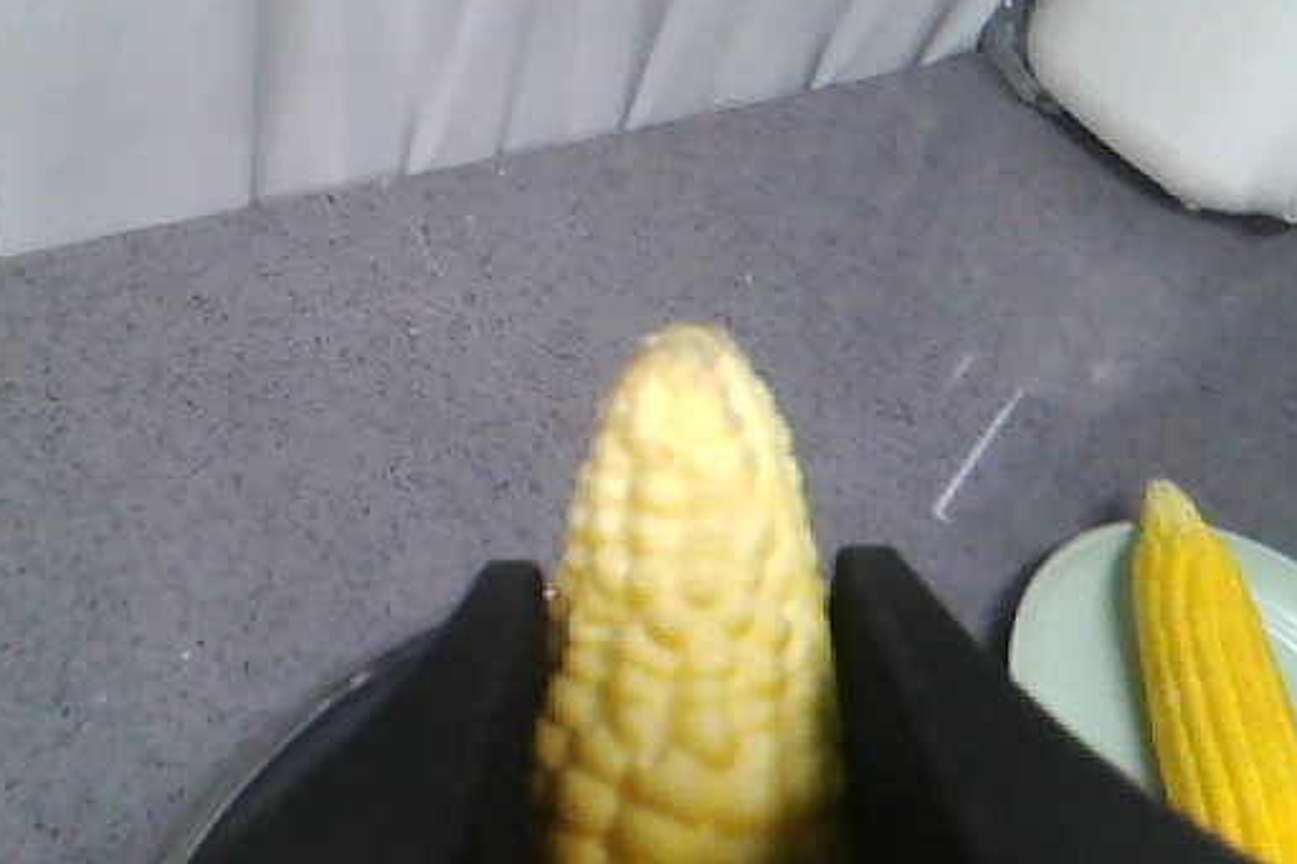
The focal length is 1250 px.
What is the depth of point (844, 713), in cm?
8.7
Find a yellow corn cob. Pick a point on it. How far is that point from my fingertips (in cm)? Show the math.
Where the fingertips would meet: pixel (685, 635), depth ≈ 12.0 cm
Yellow corn cob: pixel (1229, 743), depth ≈ 44.8 cm
Ahead = object depth - fingertip depth = 44.8 - 12.0 = 32.8 cm
Right of the fingertips ≈ 19.4 cm
Down from the fingertips ≈ 11.9 cm
Distance = √(ahead² + right² + down²) = √(32.8² + 19.4² + 11.9²) = 39.9 cm
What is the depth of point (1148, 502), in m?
0.526
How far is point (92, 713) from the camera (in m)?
0.400
